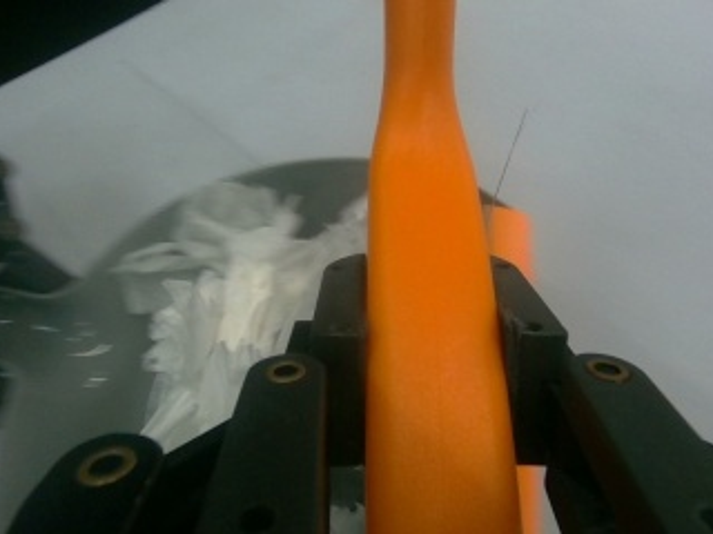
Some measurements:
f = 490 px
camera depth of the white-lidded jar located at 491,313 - Not found.
